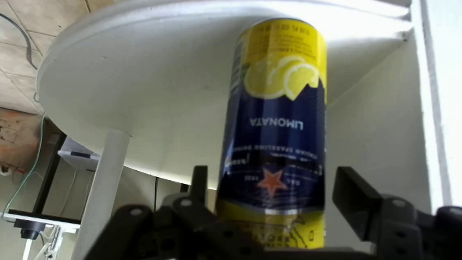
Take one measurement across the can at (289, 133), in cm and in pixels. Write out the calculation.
True span: about 5.3 cm
Edges: (224, 132), (325, 134)
Apparent span = sqrt((325 - 224)^2 + (134 - 132)^2) = 101 px
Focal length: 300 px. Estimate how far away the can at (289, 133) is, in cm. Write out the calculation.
Depth = focal length * true span / apparent span = 300 * 5.3 / 101 = 15.7 cm
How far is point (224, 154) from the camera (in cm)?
16.6
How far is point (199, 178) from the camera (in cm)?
14.2
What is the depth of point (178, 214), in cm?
11.3
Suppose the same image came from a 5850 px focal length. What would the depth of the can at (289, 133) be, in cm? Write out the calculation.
Depth = focal length * true span / apparent span = 5850 * 5.3 / 101 = 307.0 cm
